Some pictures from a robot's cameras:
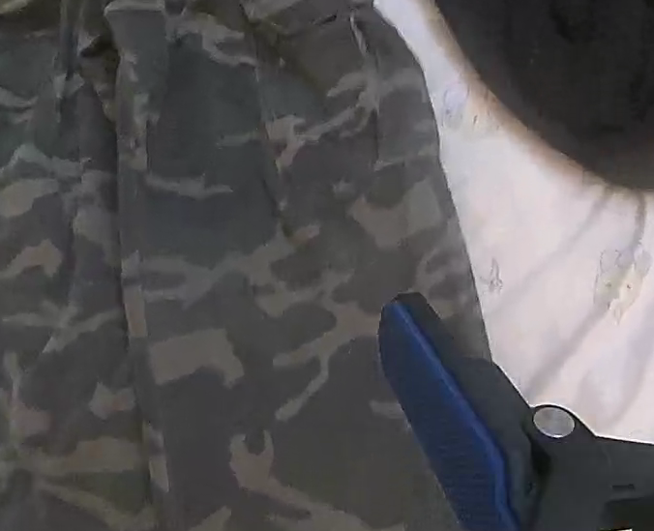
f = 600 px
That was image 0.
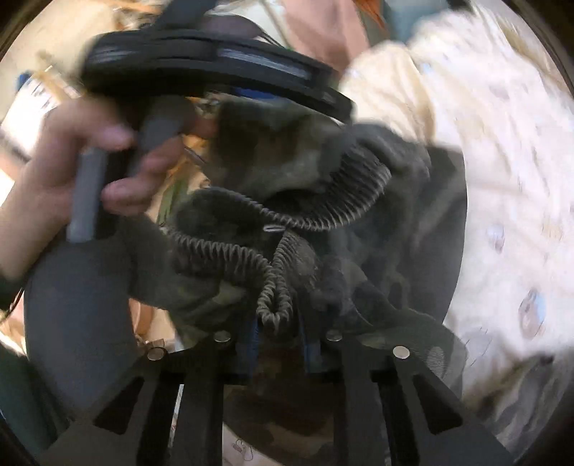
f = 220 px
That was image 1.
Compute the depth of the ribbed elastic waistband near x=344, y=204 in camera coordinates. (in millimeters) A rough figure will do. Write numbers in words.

One hundred forty millimetres.

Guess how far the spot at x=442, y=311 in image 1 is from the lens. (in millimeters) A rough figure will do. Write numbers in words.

One hundred thirty-five millimetres.

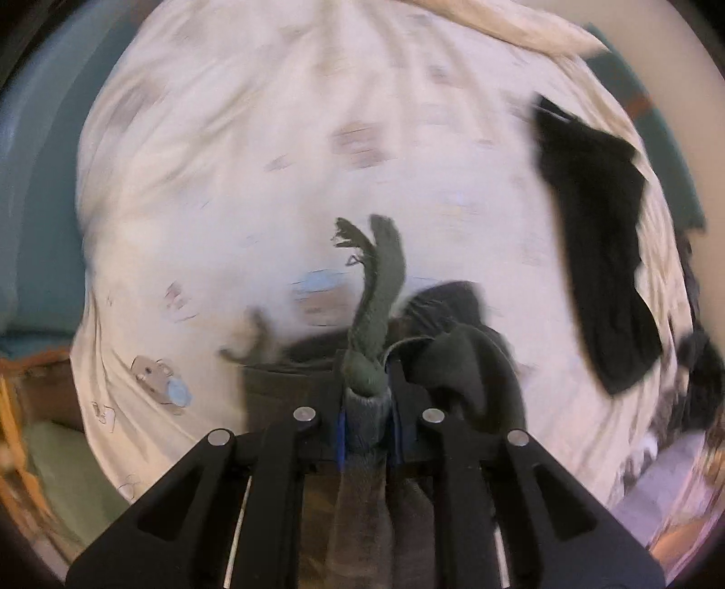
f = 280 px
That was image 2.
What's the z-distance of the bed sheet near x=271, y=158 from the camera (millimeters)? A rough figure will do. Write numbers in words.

Two hundred thirty-five millimetres.

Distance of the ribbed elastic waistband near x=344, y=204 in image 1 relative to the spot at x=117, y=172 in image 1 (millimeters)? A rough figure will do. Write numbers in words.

One hundred thirty-seven millimetres.

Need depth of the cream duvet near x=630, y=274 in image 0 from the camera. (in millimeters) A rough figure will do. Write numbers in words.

Three hundred seventy-eight millimetres.

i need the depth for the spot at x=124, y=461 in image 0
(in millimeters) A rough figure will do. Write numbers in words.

Four hundred eight millimetres.

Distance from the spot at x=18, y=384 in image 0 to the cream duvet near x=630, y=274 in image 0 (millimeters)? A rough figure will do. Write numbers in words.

Four hundred sixty-one millimetres.

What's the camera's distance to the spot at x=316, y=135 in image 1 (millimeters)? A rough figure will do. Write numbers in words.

One hundred forty-one millimetres.

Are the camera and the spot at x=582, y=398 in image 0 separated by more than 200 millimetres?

Yes.

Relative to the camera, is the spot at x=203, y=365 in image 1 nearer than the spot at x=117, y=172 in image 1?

Yes.

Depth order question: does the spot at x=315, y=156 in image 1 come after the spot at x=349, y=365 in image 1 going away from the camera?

Yes.

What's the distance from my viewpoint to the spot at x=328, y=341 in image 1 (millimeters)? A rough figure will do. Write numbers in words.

Seventy-five millimetres.

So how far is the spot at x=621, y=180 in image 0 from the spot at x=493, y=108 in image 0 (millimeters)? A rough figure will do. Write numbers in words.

One hundred nine millimetres.

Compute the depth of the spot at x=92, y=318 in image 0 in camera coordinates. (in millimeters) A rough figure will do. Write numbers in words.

Four hundred twenty-nine millimetres.

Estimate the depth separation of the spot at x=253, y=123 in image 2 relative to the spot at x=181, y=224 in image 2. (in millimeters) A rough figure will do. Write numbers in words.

Forty millimetres.

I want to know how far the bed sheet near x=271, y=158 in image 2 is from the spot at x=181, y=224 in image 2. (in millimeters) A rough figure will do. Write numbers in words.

One hundred five millimetres.

